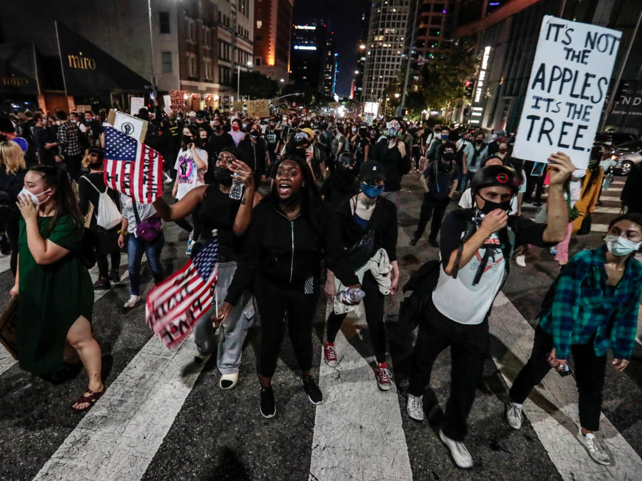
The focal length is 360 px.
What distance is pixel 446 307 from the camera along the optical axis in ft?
8.83

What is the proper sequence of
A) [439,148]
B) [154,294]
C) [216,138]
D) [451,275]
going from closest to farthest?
1. [451,275]
2. [154,294]
3. [439,148]
4. [216,138]

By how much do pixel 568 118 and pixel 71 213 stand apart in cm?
398

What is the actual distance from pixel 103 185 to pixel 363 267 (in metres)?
3.47

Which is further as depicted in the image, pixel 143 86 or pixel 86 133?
pixel 143 86

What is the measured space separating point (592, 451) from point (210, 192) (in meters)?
3.86

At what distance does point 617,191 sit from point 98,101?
37470 millimetres

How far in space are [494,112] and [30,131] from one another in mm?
49938

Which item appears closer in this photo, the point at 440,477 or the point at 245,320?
the point at 440,477

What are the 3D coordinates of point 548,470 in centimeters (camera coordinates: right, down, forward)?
(176, 178, 281)

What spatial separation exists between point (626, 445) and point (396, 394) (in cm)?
194

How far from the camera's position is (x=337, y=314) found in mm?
3631

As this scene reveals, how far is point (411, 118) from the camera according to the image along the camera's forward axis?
53.2 meters

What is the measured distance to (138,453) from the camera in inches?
106

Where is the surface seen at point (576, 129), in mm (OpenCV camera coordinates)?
(1991, -865, 2828)

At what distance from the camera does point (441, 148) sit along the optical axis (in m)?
7.21

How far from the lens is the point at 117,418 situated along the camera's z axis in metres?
3.00

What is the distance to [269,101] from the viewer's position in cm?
1757

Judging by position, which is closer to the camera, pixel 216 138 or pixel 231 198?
pixel 231 198

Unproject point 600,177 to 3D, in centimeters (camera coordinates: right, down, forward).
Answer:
(506, -115, 657)

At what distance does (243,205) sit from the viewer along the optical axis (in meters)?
2.80

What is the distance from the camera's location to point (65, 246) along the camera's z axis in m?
2.70

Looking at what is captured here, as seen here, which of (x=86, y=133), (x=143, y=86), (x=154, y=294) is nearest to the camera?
(x=154, y=294)
